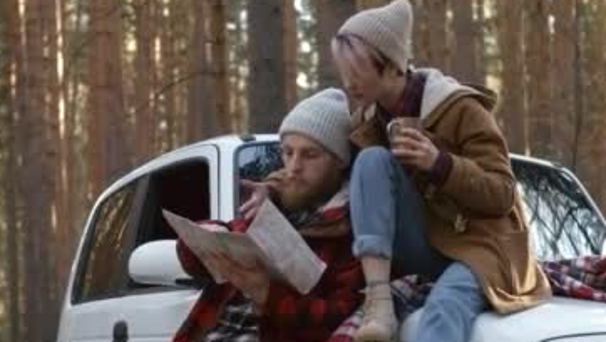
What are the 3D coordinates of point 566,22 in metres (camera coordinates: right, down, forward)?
(3.68, -2.07, 22.99)

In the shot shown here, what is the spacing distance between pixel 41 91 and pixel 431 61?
6.45 metres

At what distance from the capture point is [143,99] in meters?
34.3

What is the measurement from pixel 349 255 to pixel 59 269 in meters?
27.1

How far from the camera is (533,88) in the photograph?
2216cm

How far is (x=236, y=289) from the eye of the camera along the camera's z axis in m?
5.38

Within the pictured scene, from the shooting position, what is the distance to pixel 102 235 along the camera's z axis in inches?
321

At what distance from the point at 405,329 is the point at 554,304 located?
1.76 ft

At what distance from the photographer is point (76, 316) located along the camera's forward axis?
807cm

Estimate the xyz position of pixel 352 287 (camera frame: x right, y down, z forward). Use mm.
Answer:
(158, 373, 5221)

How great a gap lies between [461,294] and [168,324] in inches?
81.4

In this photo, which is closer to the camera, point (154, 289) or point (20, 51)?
point (154, 289)

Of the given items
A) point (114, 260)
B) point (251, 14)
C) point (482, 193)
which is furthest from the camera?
point (251, 14)

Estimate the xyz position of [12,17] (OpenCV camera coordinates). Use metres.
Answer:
(-5.66, -2.99, 31.68)

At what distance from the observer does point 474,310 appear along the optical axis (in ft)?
16.1

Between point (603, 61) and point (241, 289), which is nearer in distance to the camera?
point (241, 289)

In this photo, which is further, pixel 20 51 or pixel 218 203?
pixel 20 51

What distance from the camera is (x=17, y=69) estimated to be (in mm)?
29679

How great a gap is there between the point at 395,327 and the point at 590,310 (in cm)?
62

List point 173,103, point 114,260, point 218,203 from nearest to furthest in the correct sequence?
point 218,203 < point 114,260 < point 173,103

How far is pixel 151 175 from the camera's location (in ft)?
24.8

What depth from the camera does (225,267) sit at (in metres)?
5.22

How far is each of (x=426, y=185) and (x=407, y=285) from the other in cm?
32
